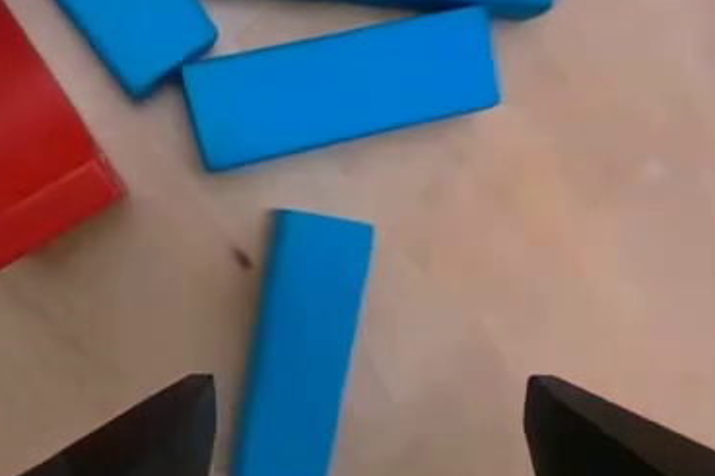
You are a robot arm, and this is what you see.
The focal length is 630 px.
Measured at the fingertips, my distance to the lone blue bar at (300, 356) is 5 cm.
